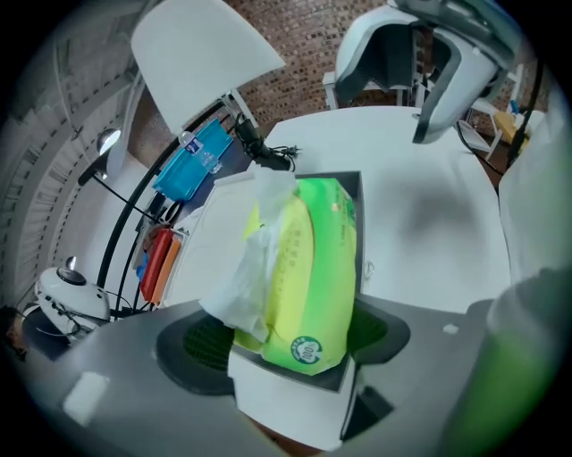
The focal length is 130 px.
<question>does pixel <391, 291> sit closer to the lens than pixel <388, 128> does
Return a boolean.</question>
<answer>true</answer>
<question>From the camera's point of view, is pixel <375, 272> more than 3 inches away? Return a boolean.</question>
<answer>true</answer>
<question>What's the distance to pixel <333, 258> from the camera position? Answer in inches.</question>
<answer>3.5 inches</answer>
<question>Checking: how far is pixel <375, 272> from pixel <391, 291>? Answer in inches.</question>
<answer>1.2 inches</answer>
<question>Could you check which is nearer to the camera, pixel <322, 220> or pixel <340, 319>?</question>
<answer>pixel <340, 319></answer>
<question>How far does the camera sit from pixel <314, 184>? Answer in inches.</question>
<answer>4.4 inches</answer>
